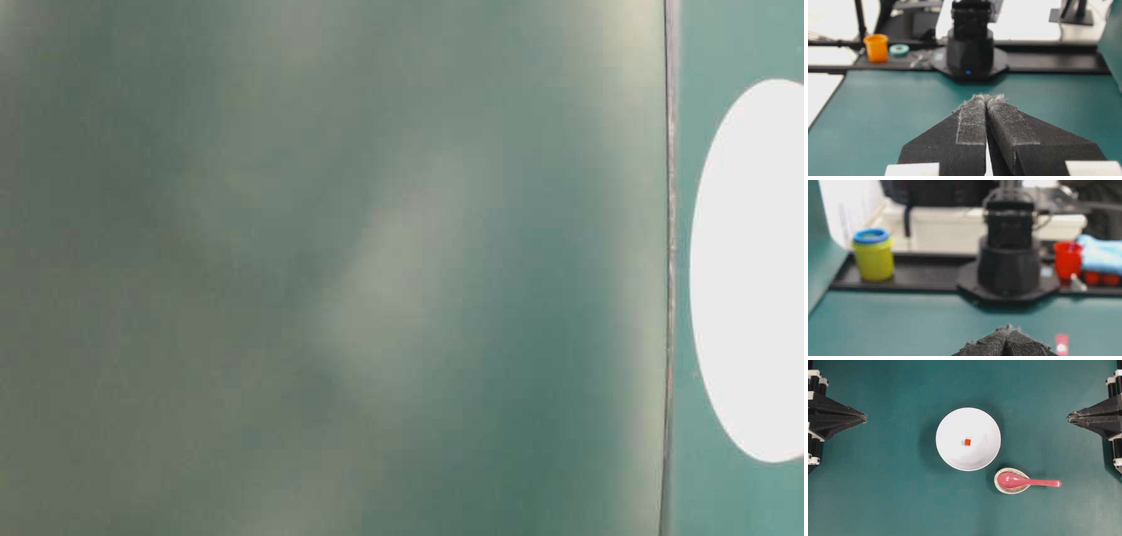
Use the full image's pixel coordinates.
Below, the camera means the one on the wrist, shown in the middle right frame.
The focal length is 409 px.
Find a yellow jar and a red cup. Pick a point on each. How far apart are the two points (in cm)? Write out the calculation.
Yellow jar: at (873, 253), depth ≈ 81.7 cm
Red cup: at (1066, 259), depth ≈ 84.5 cm
Difference in the image plane ≈ 39.1 cm
Depth difference = 84.5 - 81.7 = 2.8 cm
Total distance = √(difference in the image plane² + depth difference²) = √(39.1² + 2.8²) = 39.2 cm
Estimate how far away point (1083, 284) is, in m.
0.820
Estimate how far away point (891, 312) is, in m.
0.750
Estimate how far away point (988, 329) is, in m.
0.696
